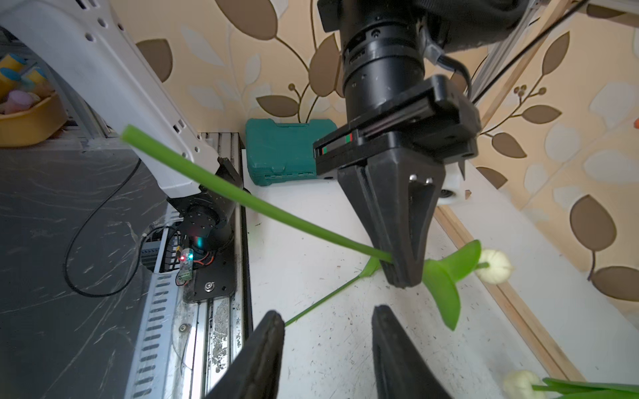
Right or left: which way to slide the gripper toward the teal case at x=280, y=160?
The answer is left.

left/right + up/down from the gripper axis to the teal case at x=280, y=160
Move 10 cm to the left and 7 cm down.

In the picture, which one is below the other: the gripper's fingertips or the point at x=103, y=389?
In the picture, the point at x=103, y=389 is below the gripper's fingertips.

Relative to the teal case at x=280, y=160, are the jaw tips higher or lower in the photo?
In the photo, the jaw tips appear lower than the teal case at x=280, y=160.

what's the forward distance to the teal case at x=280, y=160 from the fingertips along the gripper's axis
About 42 cm, forward only.

